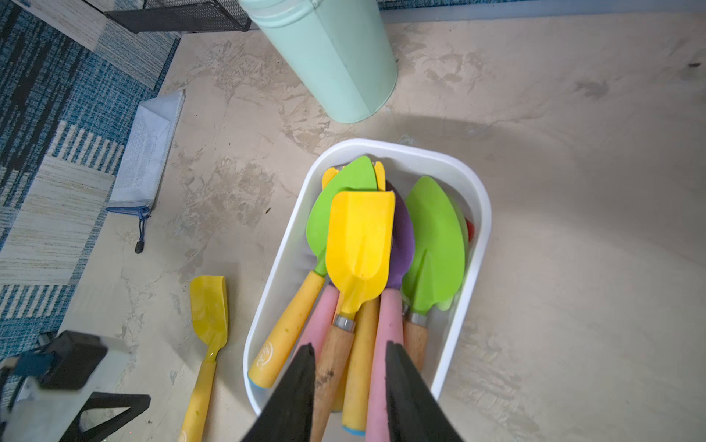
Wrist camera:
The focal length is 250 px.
what's the in-plane offset to the storage box at pixel (485, 214) from the tool tip's line
(A) 9.5cm to the left and 1.3cm up
(B) 9.5cm to the right and 1.3cm up
Answer:
B
If the end effector travels 6cm straight along where it's pointed, does it stop short of the garden trowels at pixel (360, 245)?
(A) No
(B) Yes
Answer:
B
I need to line up with the garden trowels at pixel (360, 245). How far sideways?
Answer:
0.9cm to the right
Give the along-axis distance from the fingertip plane to the storage box at pixel (485, 214).
(A) 9.5cm
(B) 6.1cm
(C) 3.9cm
(D) 2.5cm
Answer:
A
